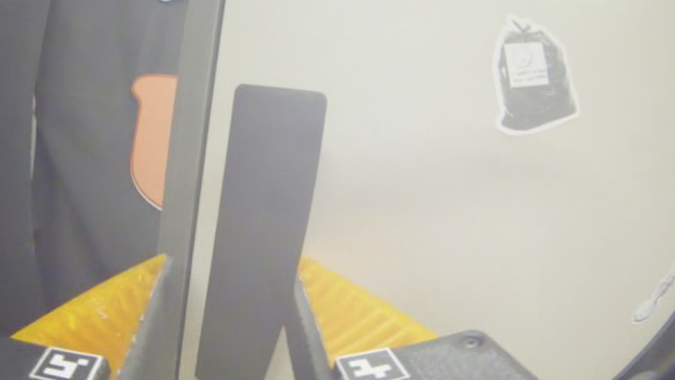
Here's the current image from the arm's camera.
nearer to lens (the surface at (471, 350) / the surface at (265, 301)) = surface at (471, 350)
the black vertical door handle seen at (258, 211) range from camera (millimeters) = 137
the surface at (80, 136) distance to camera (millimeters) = 371
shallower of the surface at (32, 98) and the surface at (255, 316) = surface at (255, 316)
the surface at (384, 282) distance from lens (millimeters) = 167
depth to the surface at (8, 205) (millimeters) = 339
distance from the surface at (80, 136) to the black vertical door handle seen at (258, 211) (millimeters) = 372
